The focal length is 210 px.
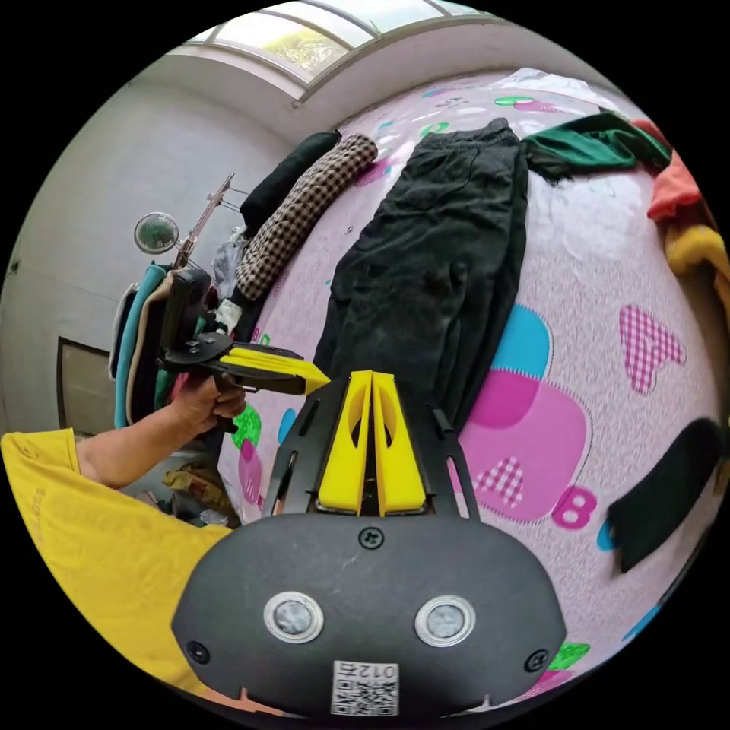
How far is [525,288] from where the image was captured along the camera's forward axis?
0.591 feet

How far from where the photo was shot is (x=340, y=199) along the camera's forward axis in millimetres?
462

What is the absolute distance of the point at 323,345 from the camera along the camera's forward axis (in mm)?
315

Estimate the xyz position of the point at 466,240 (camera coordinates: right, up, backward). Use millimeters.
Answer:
(118, 154, -209)

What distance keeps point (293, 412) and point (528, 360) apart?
0.352 meters

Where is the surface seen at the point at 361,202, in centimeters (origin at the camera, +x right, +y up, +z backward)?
(-1.3, 38.6, -40.2)

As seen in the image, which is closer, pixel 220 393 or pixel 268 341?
pixel 220 393

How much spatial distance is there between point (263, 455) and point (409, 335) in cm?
37.6

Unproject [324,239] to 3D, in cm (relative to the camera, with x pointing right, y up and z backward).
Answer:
(-10.3, 31.4, -44.8)

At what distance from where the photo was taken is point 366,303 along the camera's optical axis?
0.888 ft

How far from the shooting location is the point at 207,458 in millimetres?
1849

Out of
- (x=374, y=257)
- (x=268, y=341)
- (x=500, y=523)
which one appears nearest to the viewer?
(x=500, y=523)

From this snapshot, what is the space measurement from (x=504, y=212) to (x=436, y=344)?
0.588 ft

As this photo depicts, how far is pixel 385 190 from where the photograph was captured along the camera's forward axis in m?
0.366

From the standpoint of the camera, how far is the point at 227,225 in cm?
123.3

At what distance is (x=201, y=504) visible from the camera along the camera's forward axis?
1.568 m

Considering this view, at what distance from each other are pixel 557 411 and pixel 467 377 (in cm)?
9.2

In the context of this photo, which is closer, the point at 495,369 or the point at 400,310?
the point at 495,369

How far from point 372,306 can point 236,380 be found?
18.0 centimetres

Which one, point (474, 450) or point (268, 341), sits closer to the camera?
point (474, 450)

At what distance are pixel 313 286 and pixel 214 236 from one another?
1.606 metres

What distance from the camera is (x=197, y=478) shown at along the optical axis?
1.547m

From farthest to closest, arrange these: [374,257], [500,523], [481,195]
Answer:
[374,257] → [481,195] → [500,523]
